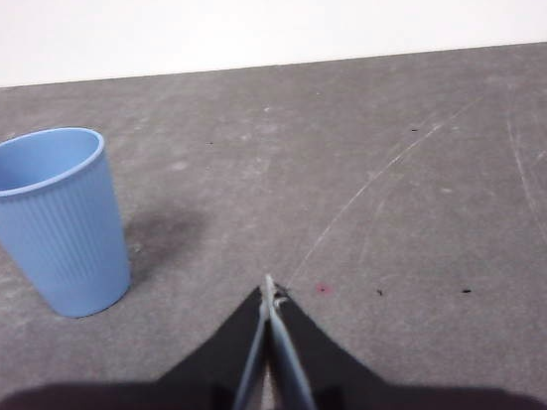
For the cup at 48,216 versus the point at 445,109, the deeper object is the point at 445,109.
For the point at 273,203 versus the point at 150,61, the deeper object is the point at 150,61.
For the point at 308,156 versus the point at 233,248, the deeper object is the point at 308,156.
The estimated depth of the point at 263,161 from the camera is 45.4 cm.
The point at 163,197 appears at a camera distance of 41.9 cm.
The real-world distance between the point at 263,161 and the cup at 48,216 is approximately 24.3 cm.
